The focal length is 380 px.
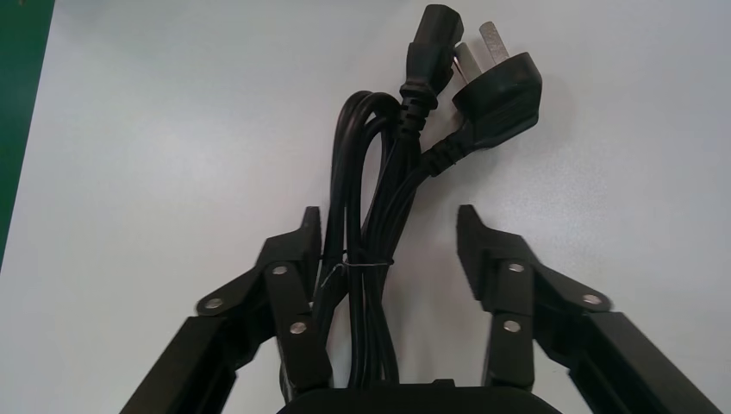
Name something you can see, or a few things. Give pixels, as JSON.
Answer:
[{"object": "tied power cord", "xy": [371, 224]}]

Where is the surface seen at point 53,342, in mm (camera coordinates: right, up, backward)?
(-243, -102, -289)

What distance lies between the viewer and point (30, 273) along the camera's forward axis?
29.2cm

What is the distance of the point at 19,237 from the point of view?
29.3cm

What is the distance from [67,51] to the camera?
0.30 meters

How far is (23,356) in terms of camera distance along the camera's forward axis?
0.29 m

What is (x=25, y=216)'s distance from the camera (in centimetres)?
29.2

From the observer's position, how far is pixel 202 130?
0.27 meters

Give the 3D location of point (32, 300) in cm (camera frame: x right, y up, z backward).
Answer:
(-26.2, -7.0, -29.2)

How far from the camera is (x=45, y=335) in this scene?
29.1cm

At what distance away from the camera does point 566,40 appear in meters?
0.23
